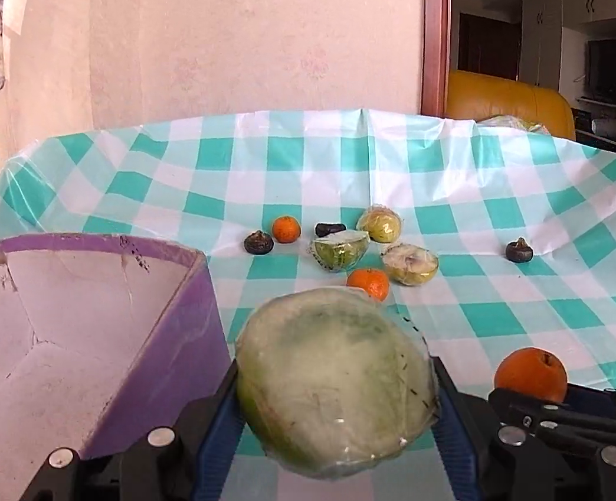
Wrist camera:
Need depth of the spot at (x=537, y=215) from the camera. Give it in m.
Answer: 0.493 metres from the camera.
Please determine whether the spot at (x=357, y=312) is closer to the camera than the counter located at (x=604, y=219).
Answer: Yes
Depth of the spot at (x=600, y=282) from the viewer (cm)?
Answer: Looks like 37.3 centimetres.
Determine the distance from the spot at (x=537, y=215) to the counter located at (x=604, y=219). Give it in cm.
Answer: Roughly 11.8 centimetres.
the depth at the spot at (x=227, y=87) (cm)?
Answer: Close to 91.3 centimetres.
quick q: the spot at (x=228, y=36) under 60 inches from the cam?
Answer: Yes
